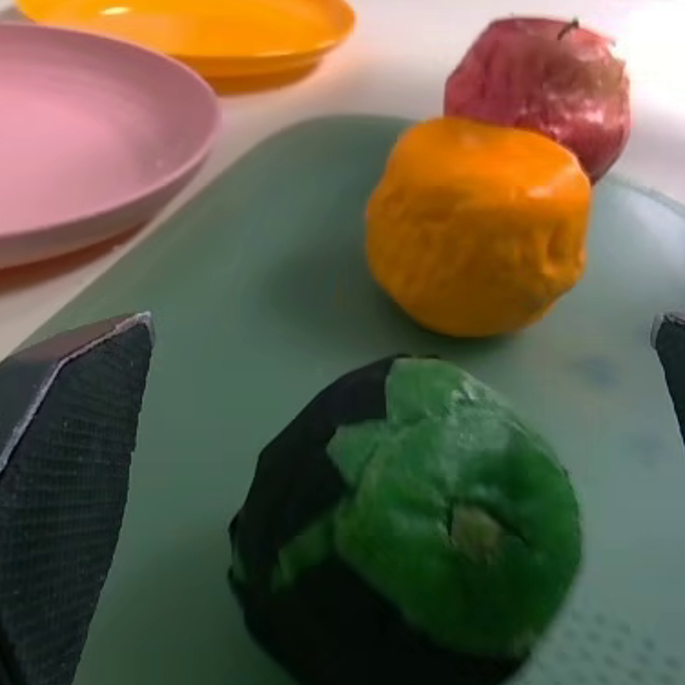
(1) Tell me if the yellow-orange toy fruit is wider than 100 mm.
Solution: no
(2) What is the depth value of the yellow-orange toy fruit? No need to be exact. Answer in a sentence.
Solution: The depth is 193 mm.
